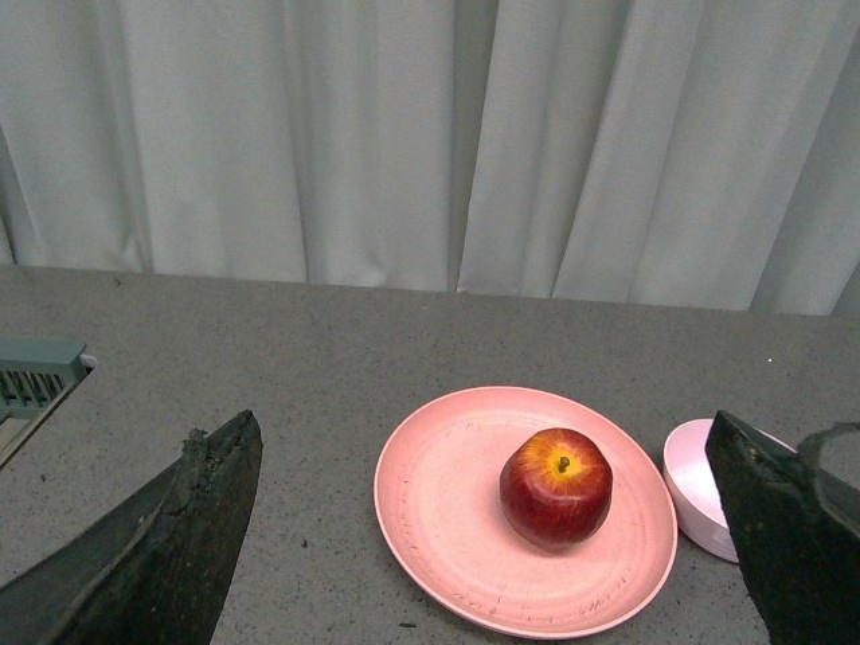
(1) Given the gripper's current pointing direction, how far ahead of the fingertips is the plate located at column 446, row 530?
Solution: roughly 0.195 m
(2) How far forward until the jaws are level with the apple located at column 556, row 477?
Solution: roughly 0.186 m
(3) Sideways move to line up with the apple located at column 556, row 477, please.
Solution: right by 0.077 m
